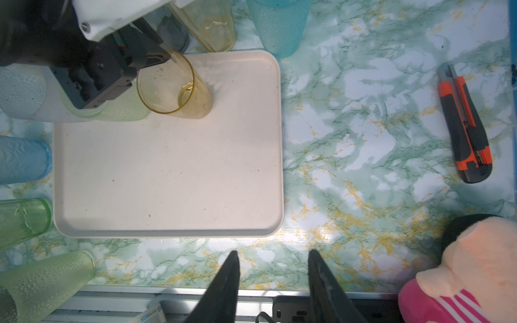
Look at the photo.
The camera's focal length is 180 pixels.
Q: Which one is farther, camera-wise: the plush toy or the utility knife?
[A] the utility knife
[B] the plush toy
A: [A] the utility knife
